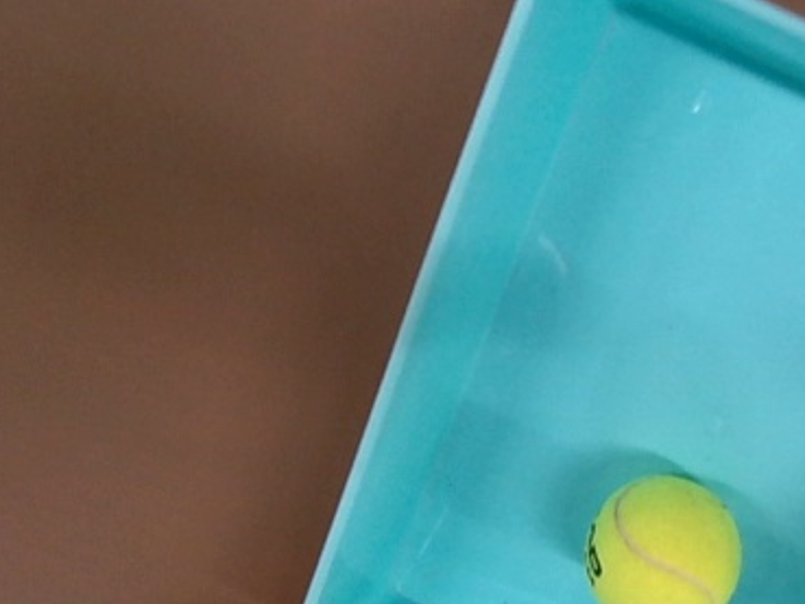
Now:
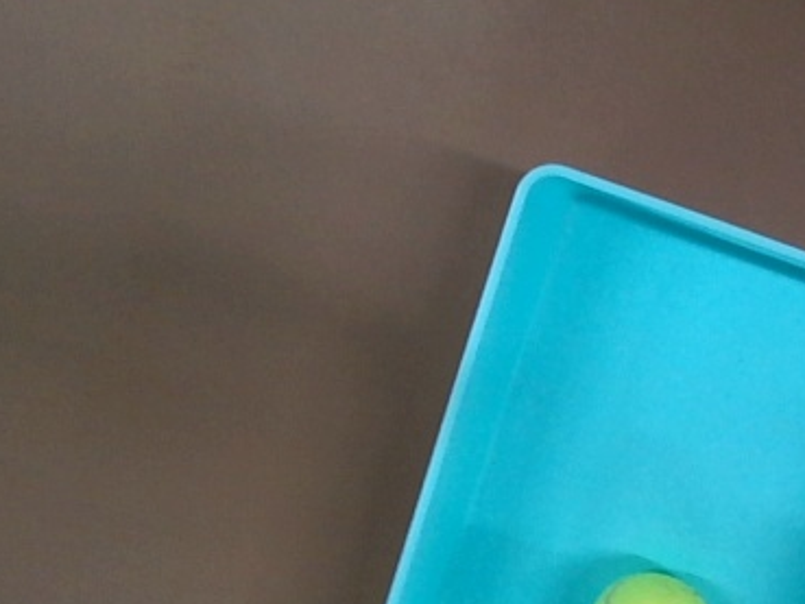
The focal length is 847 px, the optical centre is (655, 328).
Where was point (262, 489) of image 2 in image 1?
[228, 340]
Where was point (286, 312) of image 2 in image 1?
[258, 130]
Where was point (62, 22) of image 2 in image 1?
out of view
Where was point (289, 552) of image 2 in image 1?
[257, 414]
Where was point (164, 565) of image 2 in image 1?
[119, 417]
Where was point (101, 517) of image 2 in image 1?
[48, 356]
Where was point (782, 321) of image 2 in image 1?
out of view
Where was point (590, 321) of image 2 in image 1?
[622, 168]
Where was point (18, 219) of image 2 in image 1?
out of view
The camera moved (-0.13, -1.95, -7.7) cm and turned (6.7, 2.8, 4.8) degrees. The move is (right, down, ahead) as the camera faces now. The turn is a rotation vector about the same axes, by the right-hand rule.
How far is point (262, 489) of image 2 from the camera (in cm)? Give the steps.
In image 1: (228, 340)
Lens distortion: small
Corrected for the turn = (228, 340) rotated by (-6.7, -2.8, -4.8) degrees = (176, 480)
Disparity in x = 176 − 262 = -86 px
Pixels from centre = 176 − 655 = -479 px
Depth = (focal length × move right − pixels from centre × move ahead) / disparity = (847 × (-0.13) − (-479) × (-7.7)) / (-86) = (-110.11 − 3688.3) / (-86) = -3798.41 / (-86) = 44.2 cm
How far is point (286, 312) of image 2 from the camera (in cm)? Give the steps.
In image 1: (258, 130)
Lens distortion: small
Corrected for the turn = (258, 130) rotated by (-6.7, -2.8, -4.8) degrees = (203, 264)
Disparity in x = 203 − 286 = -83 px
Pixels from centre = 203 − 655 = -452 px
Depth = (focal length × move right − pixels from centre × move ahead) / disparity = (847 × (-0.13) − (-452) × (-7.7)) / (-83) = (-110.11 − 3480.4) / (-83) = -3590.51 / (-83) = 43.3 cm
